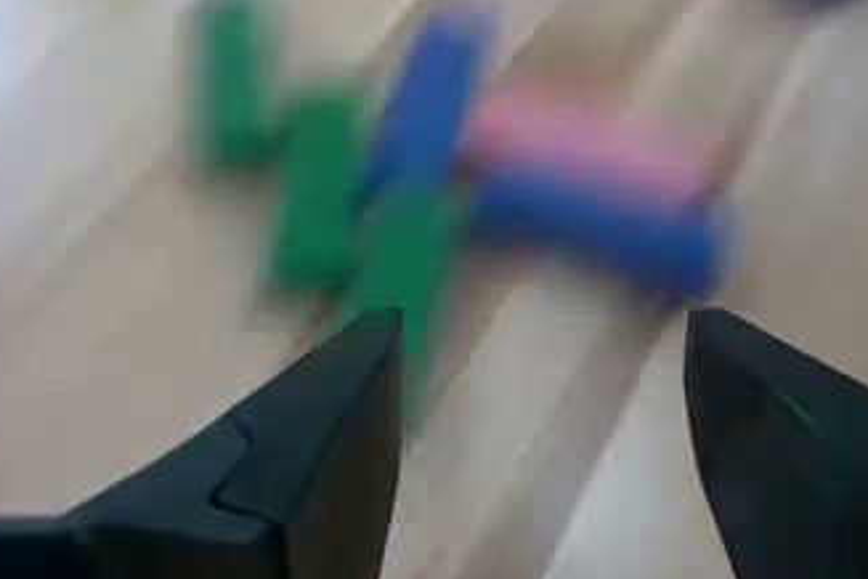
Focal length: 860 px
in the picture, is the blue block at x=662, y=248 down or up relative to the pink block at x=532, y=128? down
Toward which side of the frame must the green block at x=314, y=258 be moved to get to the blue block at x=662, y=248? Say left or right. right
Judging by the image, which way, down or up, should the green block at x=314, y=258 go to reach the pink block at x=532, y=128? up
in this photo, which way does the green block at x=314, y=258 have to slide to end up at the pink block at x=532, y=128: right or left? right
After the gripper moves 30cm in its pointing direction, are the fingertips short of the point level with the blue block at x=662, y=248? No
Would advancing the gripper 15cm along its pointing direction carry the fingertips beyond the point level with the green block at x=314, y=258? Yes
